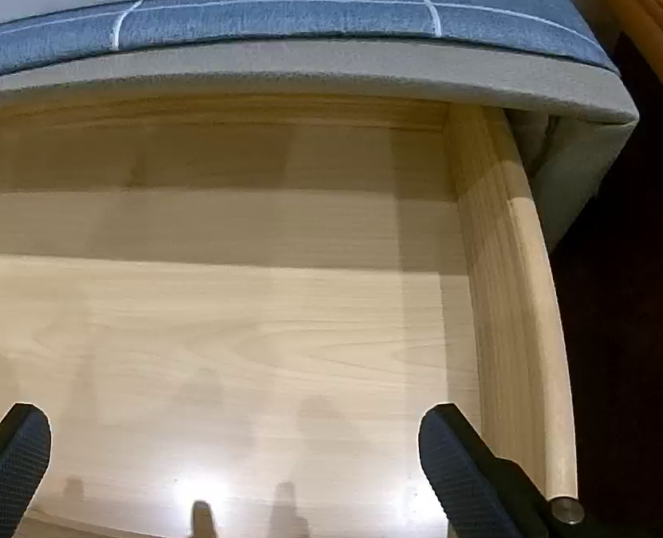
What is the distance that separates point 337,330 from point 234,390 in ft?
0.20

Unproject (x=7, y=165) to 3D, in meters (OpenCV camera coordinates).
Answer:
(-0.233, -0.078, 0.299)

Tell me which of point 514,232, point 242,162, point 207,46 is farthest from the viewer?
point 242,162

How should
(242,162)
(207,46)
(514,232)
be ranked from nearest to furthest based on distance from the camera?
1. (207,46)
2. (514,232)
3. (242,162)

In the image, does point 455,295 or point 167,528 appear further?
point 455,295

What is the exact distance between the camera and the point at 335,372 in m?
0.24

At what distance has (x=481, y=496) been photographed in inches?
3.07

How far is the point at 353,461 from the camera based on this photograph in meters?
0.22

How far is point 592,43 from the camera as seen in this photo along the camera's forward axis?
0.18 meters

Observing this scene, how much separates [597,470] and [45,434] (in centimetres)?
25.9

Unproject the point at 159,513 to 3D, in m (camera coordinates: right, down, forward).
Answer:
(-0.076, 0.116, 0.201)

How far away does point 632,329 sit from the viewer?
24.5 cm

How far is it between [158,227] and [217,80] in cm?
13.9

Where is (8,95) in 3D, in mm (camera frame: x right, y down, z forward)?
(-127, -72, 158)

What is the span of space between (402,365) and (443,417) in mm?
153

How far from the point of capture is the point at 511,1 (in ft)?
0.63

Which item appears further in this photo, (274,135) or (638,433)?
(274,135)

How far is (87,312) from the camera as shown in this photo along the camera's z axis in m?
0.25

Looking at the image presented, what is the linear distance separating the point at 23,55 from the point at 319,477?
0.746 feet

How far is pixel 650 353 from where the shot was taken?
0.23 metres

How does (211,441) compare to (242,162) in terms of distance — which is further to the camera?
(242,162)

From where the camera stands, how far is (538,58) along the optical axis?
17.6 cm

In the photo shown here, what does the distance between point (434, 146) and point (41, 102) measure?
0.809ft
